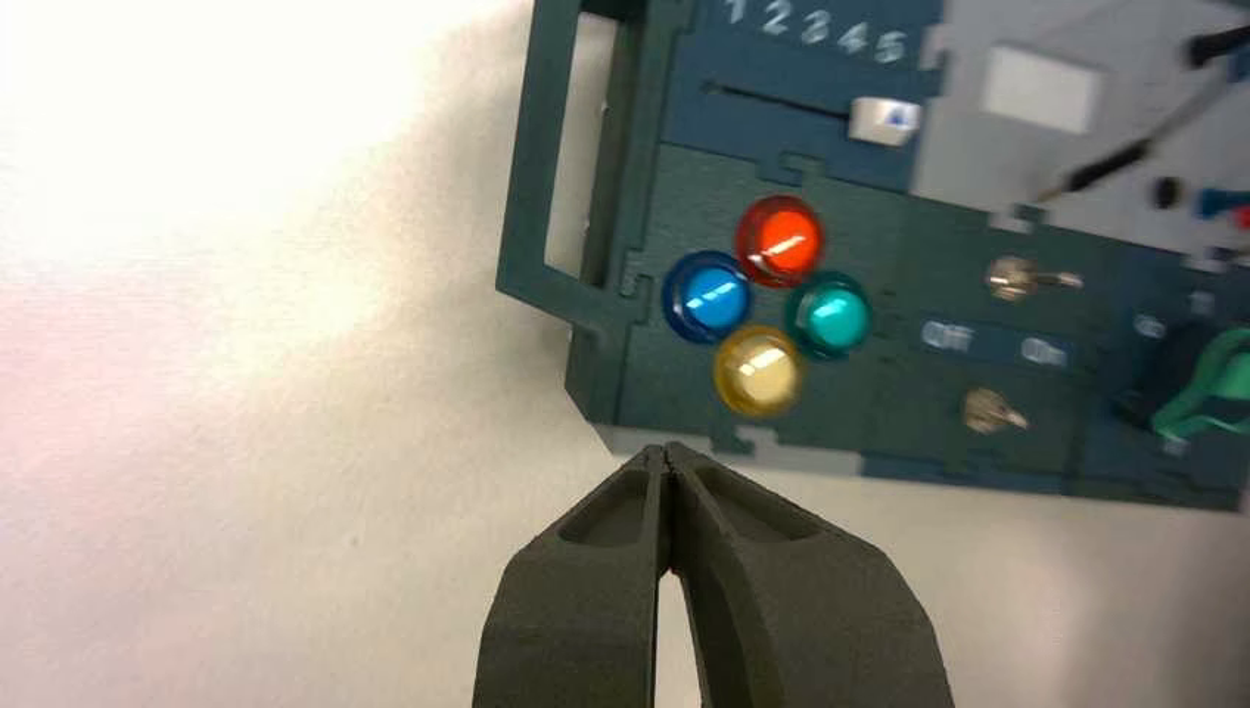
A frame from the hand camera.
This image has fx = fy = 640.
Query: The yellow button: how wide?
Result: 0.033 metres or so.
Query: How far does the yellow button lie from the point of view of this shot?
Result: 0.239 metres, roughly.
